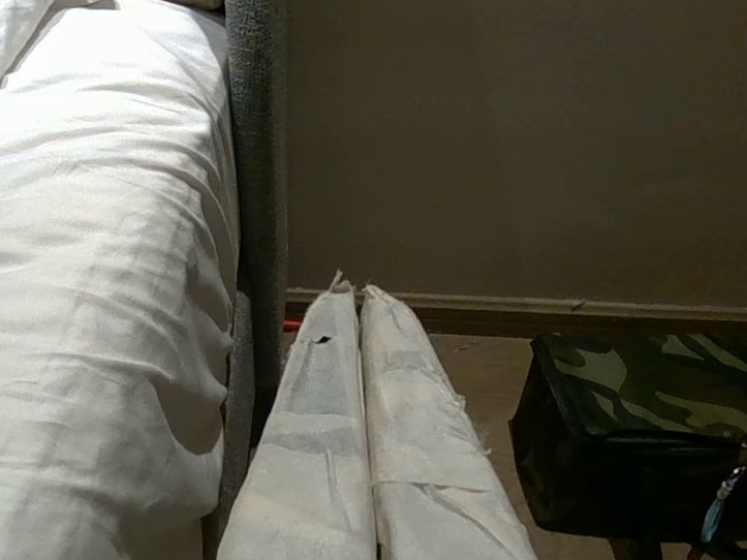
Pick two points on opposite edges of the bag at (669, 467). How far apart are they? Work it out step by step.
Actual span ≈ 26.6 cm
Opposite edges: (669, 335), (669, 540)
Span in pixels = 540 − 335 = 205 px
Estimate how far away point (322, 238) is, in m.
1.043
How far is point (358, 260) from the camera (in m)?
1.071
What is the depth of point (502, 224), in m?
1.005
